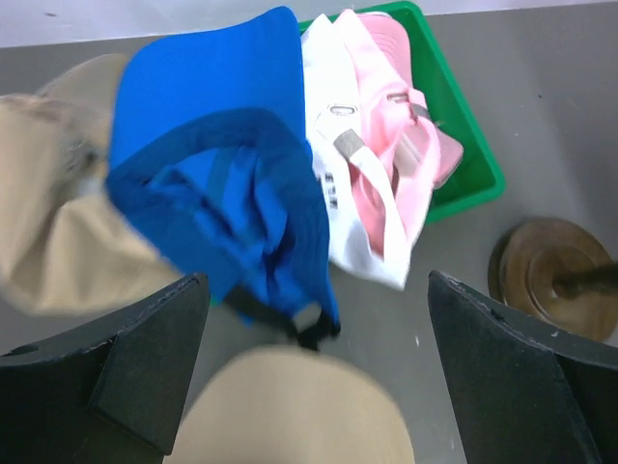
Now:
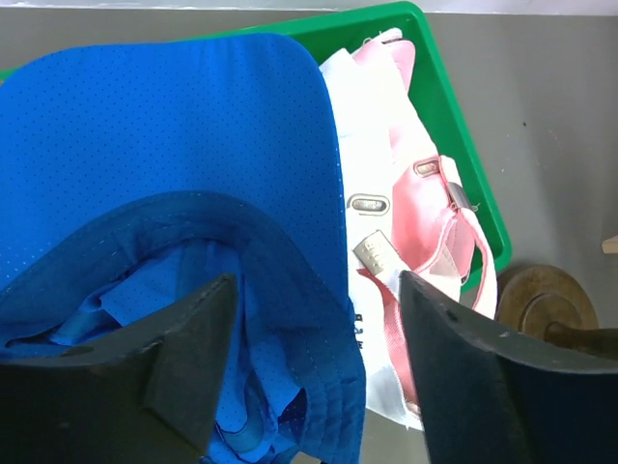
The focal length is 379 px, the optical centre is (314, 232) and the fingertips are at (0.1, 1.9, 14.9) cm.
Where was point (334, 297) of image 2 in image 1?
[297, 140]
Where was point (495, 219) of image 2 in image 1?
[488, 159]
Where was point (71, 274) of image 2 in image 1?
[159, 152]
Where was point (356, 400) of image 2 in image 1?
[322, 225]
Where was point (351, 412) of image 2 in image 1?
[320, 235]
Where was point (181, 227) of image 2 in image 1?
[225, 134]
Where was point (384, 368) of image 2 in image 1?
[354, 222]
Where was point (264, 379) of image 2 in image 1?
[263, 208]
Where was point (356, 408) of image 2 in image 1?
[323, 232]
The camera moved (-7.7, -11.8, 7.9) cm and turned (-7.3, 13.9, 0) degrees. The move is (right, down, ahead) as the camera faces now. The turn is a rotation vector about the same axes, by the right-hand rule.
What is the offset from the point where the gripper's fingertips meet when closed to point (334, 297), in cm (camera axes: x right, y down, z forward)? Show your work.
Same point in image 1: (297, 140)
Lens distortion: small
Without the rotation = (297, 140) rotated by (7.3, -13.9, 0) degrees = (199, 81)
Shift in y = 81 - 297 = -216 px
Pixels from centre = 81 - 232 = -151 px
Depth = (focal length * move down - pixels from centre * move ahead) / shift = (379 * (-11.8) - (-151) * 7.9) / (-216) = (-4472.2 - (-1192.9)) / (-216) = -3279.3 / (-216) = 15.2 cm
Right of the camera = (x - centre x) * depth / focal length = (334 - 314) * 15.2 / 379 = 0.8 cm
Down from the camera = (y - centre y) * depth / focal length = (297 - 232) * 15.2 / 379 = 2.6 cm
From the fingertips = (right, down, depth) - fingertips = (0.8, 2.6, 15.2) - (0.1, 1.9, 14.9) = (0.7, 0.7, 0.3) cm
Between the fingers? yes
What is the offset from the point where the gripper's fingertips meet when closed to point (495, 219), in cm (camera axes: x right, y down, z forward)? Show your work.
Same point in image 1: (488, 159)
Lens distortion: small
Without the rotation = (488, 159) rotated by (7.3, -13.9, 0) degrees = (390, 115)
Shift in x = 390 - 495 = -105 px
Pixels from centre = 390 - 314 = 76 px
Depth = (focal length * move right - pixels from centre * move ahead) / shift = (379 * (-7.7) - 76 * 7.9) / (-105) = (-2918.3 - 600.4) / (-105) = -3518.7 / (-105) = 33.5 cm
Right of the camera ~ 16.2 cm
Down from the camera ~ -1.1 cm
From the fingertips = (right, down, depth) - fingertips = (16.2, -1.1, 33.5) - (0.1, 1.9, 14.9) = (16.1, -3.0, 18.6) cm
Between the fingers? no
